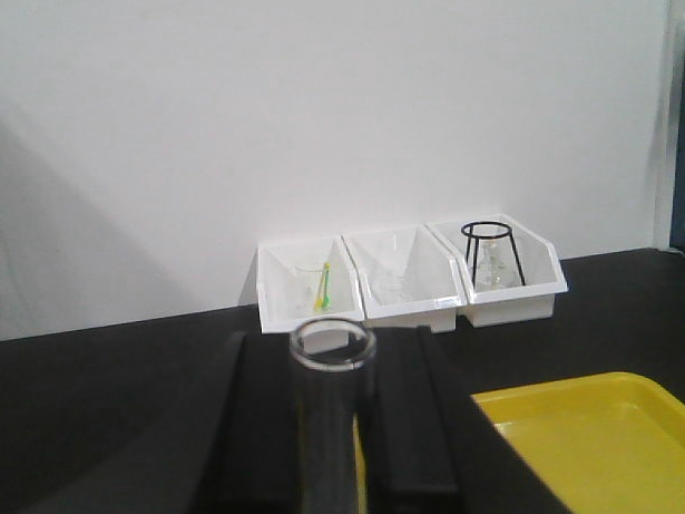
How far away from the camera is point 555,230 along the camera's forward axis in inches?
42.21

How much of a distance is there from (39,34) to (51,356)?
513mm

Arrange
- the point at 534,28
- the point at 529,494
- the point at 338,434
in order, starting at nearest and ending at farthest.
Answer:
the point at 529,494 → the point at 338,434 → the point at 534,28

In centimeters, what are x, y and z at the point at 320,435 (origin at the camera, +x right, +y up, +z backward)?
(-0.4, -3.0, -9.4)

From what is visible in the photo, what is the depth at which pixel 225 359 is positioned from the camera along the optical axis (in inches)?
4.02

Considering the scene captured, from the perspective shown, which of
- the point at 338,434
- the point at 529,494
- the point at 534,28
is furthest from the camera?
the point at 534,28

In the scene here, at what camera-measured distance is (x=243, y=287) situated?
3.329 feet

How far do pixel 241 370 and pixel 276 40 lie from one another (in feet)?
2.854

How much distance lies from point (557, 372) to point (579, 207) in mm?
438

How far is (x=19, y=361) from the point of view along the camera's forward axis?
902 mm

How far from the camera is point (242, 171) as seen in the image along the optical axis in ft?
3.094

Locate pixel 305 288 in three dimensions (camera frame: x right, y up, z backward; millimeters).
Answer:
(-64, -55, -973)

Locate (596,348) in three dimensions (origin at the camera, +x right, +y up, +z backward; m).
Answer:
(0.356, -0.128, -0.792)

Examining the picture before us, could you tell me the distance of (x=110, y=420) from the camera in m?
0.731

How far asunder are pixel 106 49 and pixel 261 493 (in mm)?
925

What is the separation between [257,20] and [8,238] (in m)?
0.553

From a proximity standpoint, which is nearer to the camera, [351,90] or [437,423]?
[437,423]

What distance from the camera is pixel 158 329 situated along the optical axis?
964 millimetres

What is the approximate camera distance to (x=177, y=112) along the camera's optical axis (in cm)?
89.4

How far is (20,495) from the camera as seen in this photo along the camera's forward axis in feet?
2.008

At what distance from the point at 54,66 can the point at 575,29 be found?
0.865 meters

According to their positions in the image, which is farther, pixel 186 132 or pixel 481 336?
pixel 186 132

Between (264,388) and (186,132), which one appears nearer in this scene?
(264,388)
